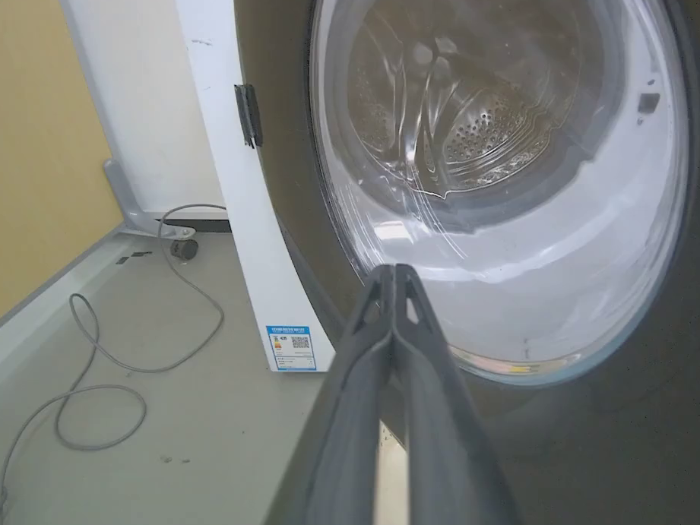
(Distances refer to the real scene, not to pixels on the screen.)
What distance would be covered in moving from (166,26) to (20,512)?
92.5 cm

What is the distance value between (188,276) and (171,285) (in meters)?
0.044

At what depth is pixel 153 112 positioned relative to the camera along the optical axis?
0.975m

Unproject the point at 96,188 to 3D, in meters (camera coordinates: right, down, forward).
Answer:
(-0.628, -0.184, 0.991)

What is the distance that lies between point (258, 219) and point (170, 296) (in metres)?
0.551

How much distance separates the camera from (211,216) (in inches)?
44.38

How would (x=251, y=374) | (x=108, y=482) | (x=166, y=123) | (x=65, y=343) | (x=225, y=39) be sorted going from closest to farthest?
(x=225, y=39)
(x=108, y=482)
(x=251, y=374)
(x=65, y=343)
(x=166, y=123)

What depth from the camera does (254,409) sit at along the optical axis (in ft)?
2.147

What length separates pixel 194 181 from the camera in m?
1.077

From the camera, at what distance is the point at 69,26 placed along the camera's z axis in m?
0.861

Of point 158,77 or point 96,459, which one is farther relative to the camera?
point 158,77

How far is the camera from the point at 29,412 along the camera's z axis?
0.700m

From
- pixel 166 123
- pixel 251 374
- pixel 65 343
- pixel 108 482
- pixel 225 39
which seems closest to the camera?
pixel 225 39

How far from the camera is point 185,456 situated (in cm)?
60.3

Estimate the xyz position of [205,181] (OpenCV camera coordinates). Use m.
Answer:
(-0.396, -0.222, 1.074)

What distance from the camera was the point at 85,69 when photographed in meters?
0.920

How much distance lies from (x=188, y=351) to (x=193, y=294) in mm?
190

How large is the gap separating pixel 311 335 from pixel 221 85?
37.6 cm

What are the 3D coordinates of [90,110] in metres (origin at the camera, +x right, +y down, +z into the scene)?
(-0.623, -0.367, 0.947)

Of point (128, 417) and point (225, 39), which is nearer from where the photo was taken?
point (225, 39)

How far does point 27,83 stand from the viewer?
793 mm

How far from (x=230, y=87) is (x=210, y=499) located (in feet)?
1.770

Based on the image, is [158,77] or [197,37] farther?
[158,77]
